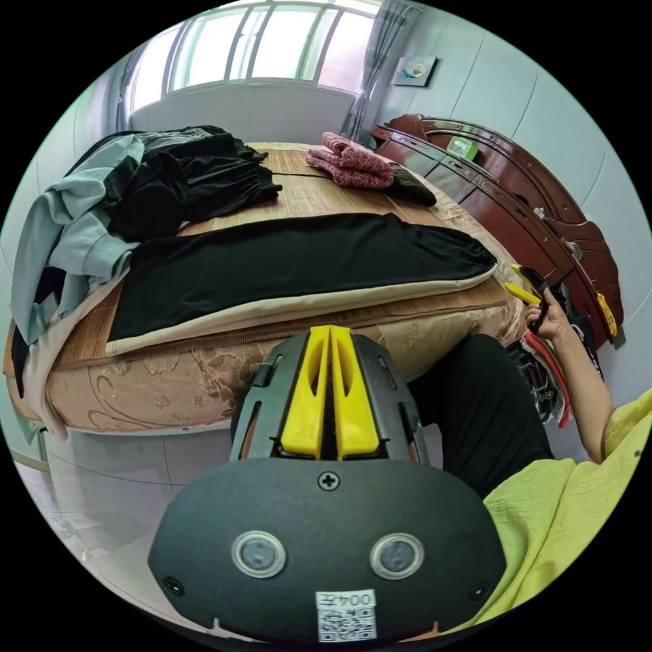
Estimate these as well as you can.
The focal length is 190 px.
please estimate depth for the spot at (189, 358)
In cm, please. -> Close to 30.4 centimeters.
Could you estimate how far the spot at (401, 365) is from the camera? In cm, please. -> About 49.3 centimeters.
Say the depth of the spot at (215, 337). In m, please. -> It's 0.331 meters away.
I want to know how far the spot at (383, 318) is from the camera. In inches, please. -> I'd say 17.8 inches.
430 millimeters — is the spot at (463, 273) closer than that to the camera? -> No.
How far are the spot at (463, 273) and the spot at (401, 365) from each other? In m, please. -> The distance is about 0.503 meters.
